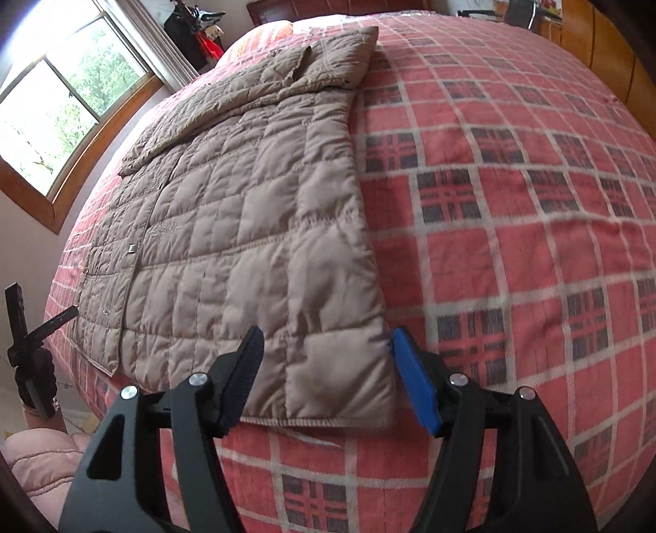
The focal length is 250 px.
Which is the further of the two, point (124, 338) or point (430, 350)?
point (124, 338)

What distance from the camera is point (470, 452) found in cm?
4.3

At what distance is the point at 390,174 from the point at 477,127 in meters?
0.105

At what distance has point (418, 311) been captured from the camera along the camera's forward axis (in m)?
0.132

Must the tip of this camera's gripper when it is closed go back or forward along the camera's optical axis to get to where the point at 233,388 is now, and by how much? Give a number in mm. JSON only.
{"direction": "back", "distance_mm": 54}

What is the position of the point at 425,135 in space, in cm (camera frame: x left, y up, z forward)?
(-8.2, 11.2, 18.1)

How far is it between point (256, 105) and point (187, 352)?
0.920ft

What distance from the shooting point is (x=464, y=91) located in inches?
7.54

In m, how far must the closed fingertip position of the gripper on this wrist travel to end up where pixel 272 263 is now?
0.056

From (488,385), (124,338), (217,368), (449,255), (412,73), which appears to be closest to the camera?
(217,368)

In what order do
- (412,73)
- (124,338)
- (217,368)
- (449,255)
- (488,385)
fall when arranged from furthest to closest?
(412,73) → (124,338) → (449,255) → (488,385) → (217,368)

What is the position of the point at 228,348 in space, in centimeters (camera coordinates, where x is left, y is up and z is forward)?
(6.2, -4.9, 13.8)

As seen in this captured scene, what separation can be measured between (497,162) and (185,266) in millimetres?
263

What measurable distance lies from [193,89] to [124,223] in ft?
1.904

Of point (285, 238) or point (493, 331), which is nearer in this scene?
point (493, 331)

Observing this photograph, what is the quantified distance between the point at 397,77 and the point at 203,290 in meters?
0.308

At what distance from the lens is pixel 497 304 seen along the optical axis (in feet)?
0.392

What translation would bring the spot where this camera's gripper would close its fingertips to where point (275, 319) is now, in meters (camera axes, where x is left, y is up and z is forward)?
(0.031, 0.007, 0.005)

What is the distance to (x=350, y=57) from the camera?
22.2 cm

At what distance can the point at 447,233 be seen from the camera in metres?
0.145

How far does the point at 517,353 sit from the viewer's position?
0.105 m

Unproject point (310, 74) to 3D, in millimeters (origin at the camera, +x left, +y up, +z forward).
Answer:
(23, 227, 229)

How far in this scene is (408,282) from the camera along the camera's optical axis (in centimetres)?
14.0

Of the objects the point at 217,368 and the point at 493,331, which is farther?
the point at 493,331

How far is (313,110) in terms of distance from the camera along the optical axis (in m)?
0.212

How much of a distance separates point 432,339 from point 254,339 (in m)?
0.092

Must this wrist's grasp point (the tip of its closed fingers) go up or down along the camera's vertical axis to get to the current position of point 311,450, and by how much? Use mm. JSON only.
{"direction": "down", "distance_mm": 70}
